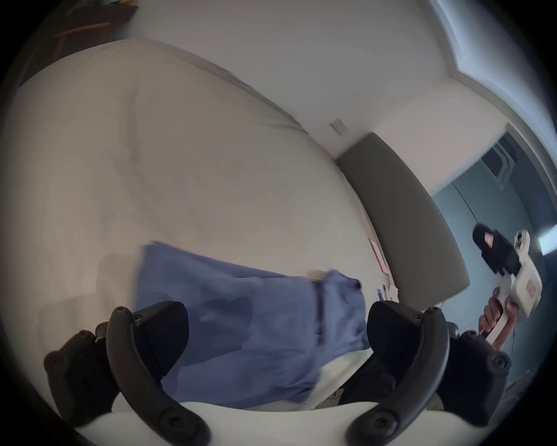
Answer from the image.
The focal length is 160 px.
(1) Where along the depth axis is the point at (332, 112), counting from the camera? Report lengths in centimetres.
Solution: roughly 115.2 cm
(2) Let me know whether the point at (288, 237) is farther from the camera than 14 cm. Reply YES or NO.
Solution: YES
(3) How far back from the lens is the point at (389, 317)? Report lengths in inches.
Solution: roughly 2.4 in
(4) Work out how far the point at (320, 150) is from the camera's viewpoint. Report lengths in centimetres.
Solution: roughly 119.3 cm
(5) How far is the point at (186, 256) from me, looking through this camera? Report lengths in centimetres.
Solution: roughly 16.4 cm
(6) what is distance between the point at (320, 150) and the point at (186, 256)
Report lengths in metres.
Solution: roughly 1.275 m
